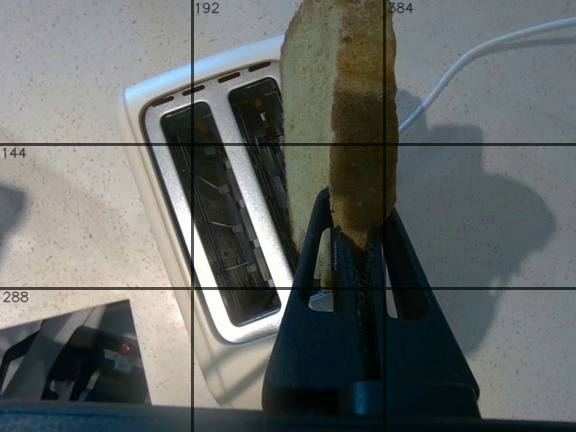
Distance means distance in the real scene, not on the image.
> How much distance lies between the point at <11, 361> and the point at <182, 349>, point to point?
35.2 inches or so.
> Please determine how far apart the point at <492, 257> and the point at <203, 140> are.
Just about 12.2 inches.
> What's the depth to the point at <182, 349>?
Maybe 15.1 inches.
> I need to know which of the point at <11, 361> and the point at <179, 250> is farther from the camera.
It's the point at <11, 361>.
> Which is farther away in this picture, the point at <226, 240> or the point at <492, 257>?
My answer is the point at <492, 257>.
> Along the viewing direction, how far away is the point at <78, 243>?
Estimated at 15.5 inches.
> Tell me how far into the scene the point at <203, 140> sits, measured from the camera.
That's 9.1 inches.
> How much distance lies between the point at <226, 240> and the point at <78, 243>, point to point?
About 9.3 inches.
